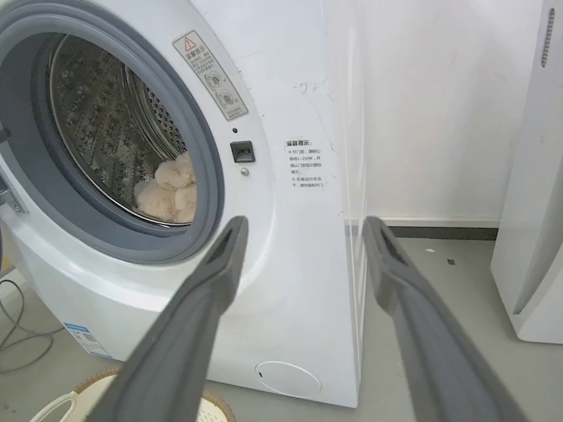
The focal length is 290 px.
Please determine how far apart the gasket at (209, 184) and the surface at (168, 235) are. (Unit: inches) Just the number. 8.4
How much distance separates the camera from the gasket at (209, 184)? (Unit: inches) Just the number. 12.9
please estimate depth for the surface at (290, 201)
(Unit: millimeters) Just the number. 288
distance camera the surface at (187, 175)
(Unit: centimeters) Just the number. 50.1
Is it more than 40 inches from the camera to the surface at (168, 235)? No
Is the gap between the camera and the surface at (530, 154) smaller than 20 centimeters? No
